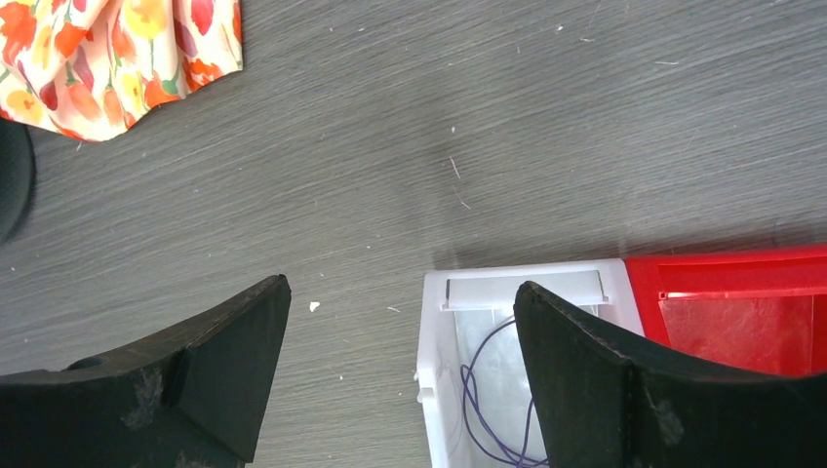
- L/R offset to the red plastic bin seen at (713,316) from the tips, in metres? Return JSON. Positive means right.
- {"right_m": 0.198}
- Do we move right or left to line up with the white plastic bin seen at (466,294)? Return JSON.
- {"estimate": "right"}
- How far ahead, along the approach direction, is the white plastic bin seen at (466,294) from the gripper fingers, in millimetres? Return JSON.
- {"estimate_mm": 59}
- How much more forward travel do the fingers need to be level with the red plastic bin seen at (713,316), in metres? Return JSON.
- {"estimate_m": 0.050}
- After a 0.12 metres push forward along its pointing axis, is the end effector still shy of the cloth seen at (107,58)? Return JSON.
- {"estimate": true}
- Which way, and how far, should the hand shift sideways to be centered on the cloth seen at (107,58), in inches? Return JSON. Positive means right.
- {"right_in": -8.5}
